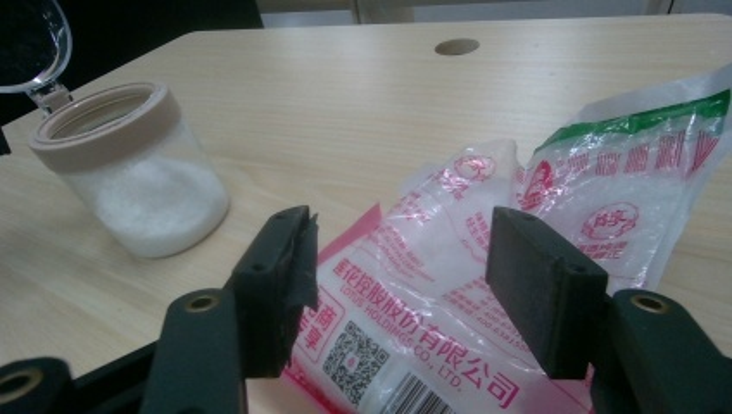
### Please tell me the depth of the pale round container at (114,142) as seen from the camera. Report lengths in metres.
0.194 m

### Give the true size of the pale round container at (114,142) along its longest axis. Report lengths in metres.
0.112 m

